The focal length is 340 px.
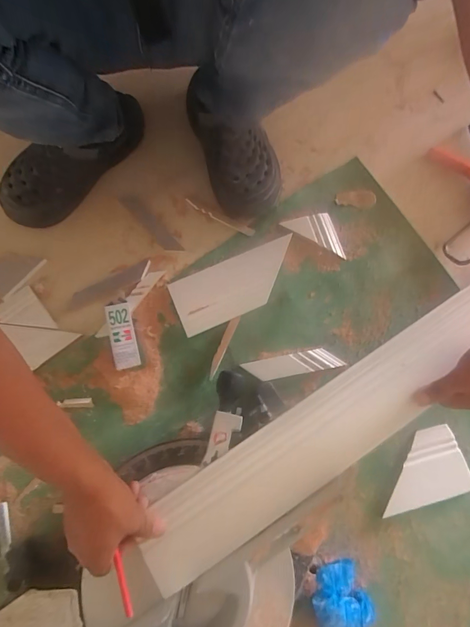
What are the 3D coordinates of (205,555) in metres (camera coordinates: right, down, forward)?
(-0.037, 0.302, 0.425)

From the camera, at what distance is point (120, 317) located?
21.29 inches

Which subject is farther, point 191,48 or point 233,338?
point 233,338

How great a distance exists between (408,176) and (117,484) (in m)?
0.68

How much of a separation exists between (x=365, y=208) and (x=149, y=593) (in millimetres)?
658

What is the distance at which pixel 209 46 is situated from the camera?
0.41m

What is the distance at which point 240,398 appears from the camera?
0.52 metres

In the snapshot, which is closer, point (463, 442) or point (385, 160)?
point (463, 442)

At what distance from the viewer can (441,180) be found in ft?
2.05

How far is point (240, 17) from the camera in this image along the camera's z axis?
0.26 metres

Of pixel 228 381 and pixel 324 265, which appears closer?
pixel 228 381

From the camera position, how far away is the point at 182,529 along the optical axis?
1.430 ft

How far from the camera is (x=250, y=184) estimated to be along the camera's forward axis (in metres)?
0.57

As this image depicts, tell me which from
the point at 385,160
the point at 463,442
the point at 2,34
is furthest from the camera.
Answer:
the point at 385,160

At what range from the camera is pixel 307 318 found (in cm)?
57.3

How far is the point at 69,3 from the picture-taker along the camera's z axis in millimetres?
303

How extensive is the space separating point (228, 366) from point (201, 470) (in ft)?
0.53

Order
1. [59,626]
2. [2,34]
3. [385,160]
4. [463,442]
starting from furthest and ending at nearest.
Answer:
[385,160] > [463,442] > [59,626] > [2,34]

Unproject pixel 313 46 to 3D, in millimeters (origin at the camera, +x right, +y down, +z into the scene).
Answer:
(56, -192, 246)

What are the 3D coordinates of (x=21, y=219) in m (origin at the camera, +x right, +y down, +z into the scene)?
(-0.348, -0.153, 0.555)

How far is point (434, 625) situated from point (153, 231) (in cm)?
73.4

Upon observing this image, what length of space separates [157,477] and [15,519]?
9.63 inches

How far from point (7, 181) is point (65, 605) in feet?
2.01
